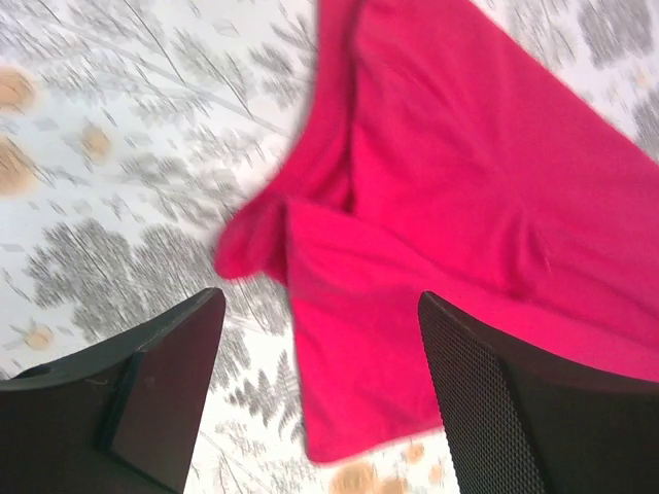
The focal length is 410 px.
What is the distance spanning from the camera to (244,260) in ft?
0.765

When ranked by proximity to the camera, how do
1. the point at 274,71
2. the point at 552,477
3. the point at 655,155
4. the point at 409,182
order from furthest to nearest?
1. the point at 655,155
2. the point at 409,182
3. the point at 274,71
4. the point at 552,477

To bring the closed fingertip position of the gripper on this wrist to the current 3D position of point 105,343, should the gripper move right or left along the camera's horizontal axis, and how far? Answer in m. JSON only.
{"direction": "left", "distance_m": 0.049}

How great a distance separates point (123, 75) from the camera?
20.9 centimetres

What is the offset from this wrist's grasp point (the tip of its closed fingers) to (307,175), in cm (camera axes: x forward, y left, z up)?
(8.9, 0.7, 6.2)

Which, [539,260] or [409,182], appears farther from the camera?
[539,260]

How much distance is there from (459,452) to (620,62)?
0.332 meters

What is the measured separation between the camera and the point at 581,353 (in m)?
0.352

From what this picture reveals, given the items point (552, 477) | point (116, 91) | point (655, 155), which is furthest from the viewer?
point (655, 155)

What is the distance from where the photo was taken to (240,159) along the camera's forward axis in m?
0.238

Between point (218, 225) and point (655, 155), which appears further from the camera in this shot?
point (655, 155)

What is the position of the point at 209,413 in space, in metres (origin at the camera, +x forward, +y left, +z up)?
(0.274, 0.076, -0.111)

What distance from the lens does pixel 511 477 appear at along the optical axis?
0.252ft

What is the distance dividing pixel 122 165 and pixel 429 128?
0.183 meters

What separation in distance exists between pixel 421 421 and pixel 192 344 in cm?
26.2

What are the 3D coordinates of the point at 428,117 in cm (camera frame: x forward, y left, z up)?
(24.9, -6.6, 8.2)

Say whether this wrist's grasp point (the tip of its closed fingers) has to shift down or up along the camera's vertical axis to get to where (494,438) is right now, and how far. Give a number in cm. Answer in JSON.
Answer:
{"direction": "down", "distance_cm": 2.1}

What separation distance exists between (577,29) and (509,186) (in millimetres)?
119

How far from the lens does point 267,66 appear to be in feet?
0.751

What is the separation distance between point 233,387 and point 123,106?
18.7 cm

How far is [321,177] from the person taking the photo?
0.795ft

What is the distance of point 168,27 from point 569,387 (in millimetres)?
235

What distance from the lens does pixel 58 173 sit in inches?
8.36

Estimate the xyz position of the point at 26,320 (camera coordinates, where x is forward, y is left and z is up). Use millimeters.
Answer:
(226, 168, -40)

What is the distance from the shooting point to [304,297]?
26.1cm

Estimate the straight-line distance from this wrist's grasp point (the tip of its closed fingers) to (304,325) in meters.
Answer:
0.131

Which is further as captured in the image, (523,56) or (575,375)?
(523,56)
